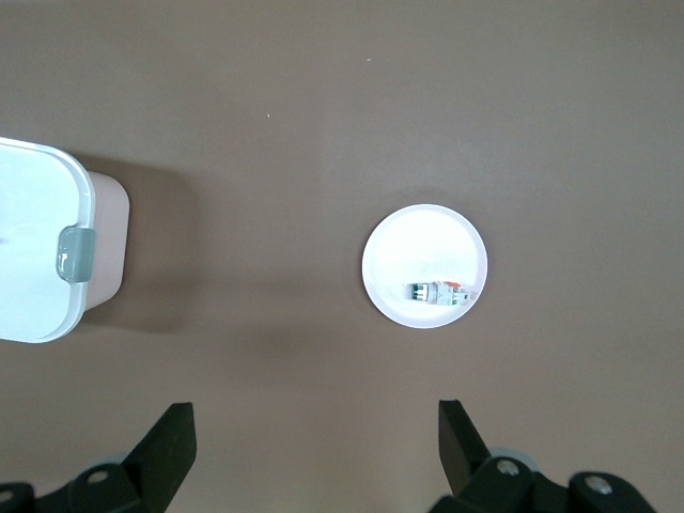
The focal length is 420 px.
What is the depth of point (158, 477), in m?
0.120
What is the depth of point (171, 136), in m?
0.615
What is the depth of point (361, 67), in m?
0.599
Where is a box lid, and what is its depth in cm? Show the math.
Pixel: (46, 187)
Opposite edges: (47, 146), (47, 340)
Apparent size = 340 - 146 = 194 px
Real size ≈ 22.9 cm
Depth = focal length × real size / apparent size = 420 × 22.9 / 194 = 49.6 cm
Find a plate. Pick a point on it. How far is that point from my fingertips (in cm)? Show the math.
Where the fingertips would meet: pixel (317, 408), depth ≈ 16.4 cm
Plate: pixel (425, 243), depth ≈ 61.7 cm
Forward = object depth - fingertip depth = 61.7 - 16.4 = 45.3 cm
Right of the fingertips ≈ 13.2 cm
Down from the fingertips ≈ -8.2 cm
Total distance = √(forward² + right² + down²) = √(45.3² + 13.2² + (-8.2)²) = 47.9 cm
